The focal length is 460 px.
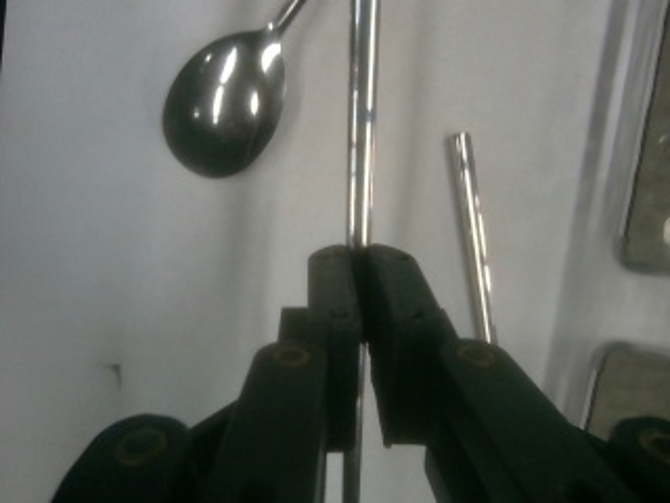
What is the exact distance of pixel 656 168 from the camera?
0.611 feet

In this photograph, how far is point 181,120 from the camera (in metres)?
0.152

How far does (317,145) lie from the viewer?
0.170 meters

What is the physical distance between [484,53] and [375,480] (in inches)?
6.99

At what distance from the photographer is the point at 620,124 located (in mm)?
195

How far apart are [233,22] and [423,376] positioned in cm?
14.2

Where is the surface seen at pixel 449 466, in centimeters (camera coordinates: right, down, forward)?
(1.7, 3.2, 6.8)

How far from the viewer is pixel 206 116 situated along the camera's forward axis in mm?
151

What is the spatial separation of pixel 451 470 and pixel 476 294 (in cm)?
13.0

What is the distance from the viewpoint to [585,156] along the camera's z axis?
19.3 centimetres

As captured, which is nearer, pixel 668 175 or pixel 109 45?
pixel 109 45

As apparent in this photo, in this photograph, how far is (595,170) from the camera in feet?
0.639

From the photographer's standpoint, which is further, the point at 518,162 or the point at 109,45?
the point at 518,162

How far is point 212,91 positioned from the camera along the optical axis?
0.490ft

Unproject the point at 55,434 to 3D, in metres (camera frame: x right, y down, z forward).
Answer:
(-0.102, 0.067, 0.161)

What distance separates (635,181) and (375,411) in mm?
146

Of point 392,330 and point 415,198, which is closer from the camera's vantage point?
point 392,330
